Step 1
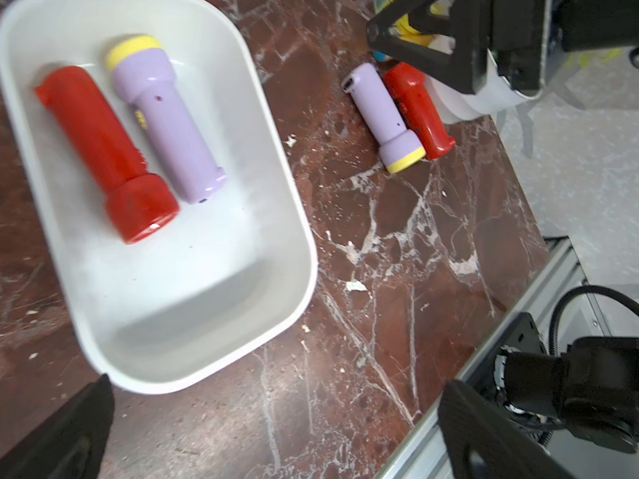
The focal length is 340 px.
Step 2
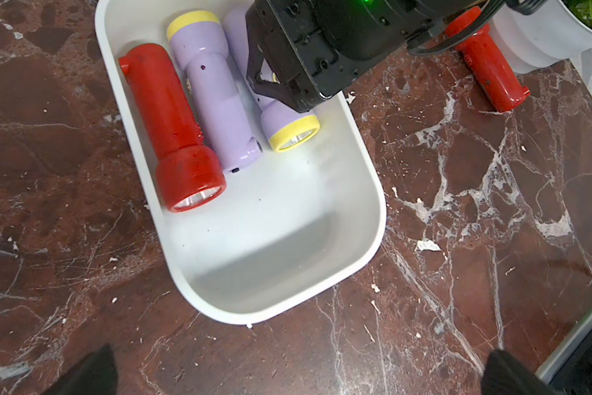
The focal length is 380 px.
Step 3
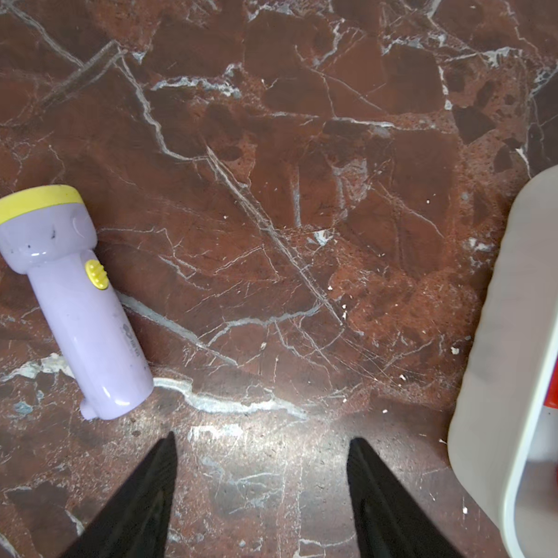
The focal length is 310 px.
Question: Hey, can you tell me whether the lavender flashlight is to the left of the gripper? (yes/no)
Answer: Yes.

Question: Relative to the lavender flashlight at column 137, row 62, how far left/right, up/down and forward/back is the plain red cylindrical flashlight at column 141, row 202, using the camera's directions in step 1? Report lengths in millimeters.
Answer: Right by 9 millimetres; down by 96 millimetres; back by 17 millimetres.

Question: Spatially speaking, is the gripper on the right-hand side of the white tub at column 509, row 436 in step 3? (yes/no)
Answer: No.

